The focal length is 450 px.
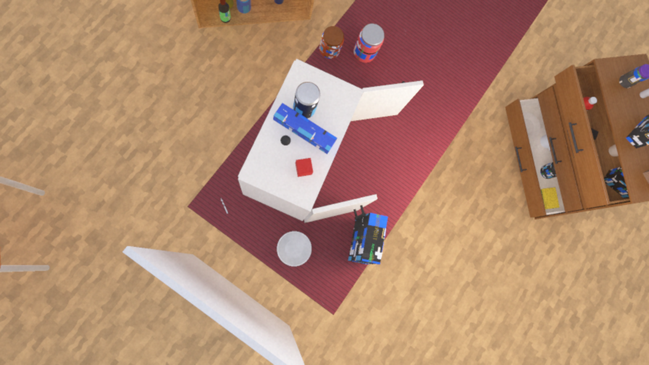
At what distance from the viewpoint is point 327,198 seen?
156.5 cm

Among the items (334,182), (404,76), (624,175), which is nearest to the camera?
(334,182)

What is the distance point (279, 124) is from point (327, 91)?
17.4 cm

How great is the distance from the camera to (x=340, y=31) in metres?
1.57

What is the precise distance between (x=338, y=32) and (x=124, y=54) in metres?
1.49

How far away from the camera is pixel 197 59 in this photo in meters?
2.54

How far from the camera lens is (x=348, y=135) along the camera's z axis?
1.61m

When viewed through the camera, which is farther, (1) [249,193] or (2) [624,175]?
(2) [624,175]

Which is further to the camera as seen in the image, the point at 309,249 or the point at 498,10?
the point at 498,10

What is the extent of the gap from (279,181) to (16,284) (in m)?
1.76

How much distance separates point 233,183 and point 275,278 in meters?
0.99

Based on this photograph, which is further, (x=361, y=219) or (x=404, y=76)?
(x=404, y=76)

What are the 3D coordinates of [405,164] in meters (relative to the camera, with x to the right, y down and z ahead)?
(0.292, -0.064, 1.623)

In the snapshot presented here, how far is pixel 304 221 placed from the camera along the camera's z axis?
1536 mm

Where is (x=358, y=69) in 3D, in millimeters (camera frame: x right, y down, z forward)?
(126, -416, 1664)

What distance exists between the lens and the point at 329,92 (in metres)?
1.33

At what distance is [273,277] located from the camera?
2.39 metres

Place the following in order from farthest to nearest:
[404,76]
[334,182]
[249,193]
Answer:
1. [404,76]
2. [334,182]
3. [249,193]

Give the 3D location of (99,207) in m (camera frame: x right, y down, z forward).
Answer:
(-1.159, 0.129, 2.337)

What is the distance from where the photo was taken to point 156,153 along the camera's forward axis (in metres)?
2.42

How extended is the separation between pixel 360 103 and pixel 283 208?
0.41 metres

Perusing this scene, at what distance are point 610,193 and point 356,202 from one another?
1459 millimetres

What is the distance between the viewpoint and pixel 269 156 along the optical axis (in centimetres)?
127.4
